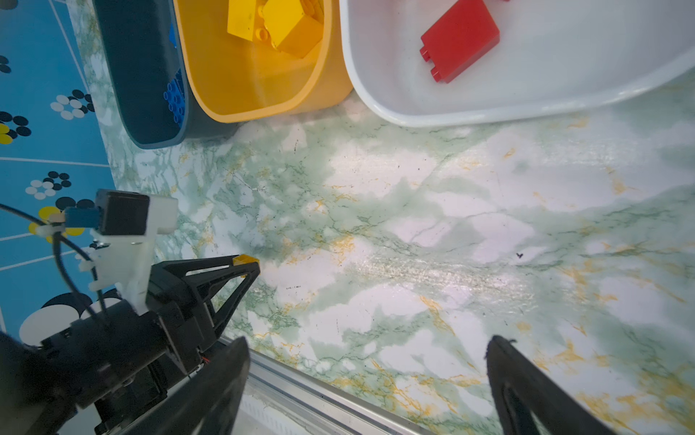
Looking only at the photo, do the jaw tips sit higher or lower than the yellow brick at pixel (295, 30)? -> Lower
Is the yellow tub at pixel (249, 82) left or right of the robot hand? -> left
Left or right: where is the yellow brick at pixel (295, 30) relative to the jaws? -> left
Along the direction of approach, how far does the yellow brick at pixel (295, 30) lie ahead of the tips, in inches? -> 6.9
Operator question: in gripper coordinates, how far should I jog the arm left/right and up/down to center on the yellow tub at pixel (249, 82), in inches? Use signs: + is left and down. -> (4.8, -3.4)
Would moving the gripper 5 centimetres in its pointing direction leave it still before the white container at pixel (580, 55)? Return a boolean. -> True
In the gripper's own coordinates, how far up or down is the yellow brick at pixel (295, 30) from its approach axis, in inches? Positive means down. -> -4.8
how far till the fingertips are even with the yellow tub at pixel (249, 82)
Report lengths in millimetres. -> 232
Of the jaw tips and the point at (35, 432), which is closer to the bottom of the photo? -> The point at (35, 432)
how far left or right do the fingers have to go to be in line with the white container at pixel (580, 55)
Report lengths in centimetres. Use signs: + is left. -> -12.6
